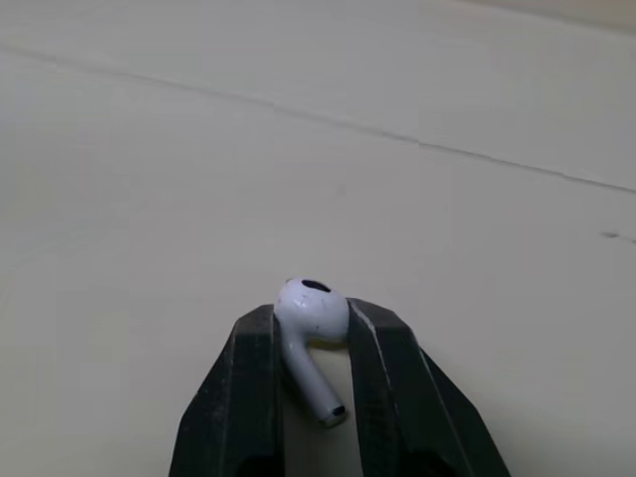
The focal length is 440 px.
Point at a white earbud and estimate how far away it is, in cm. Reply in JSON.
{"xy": [310, 316], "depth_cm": 9.3}
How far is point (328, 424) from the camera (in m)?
0.089
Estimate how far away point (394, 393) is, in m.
0.066
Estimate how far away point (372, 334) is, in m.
0.076
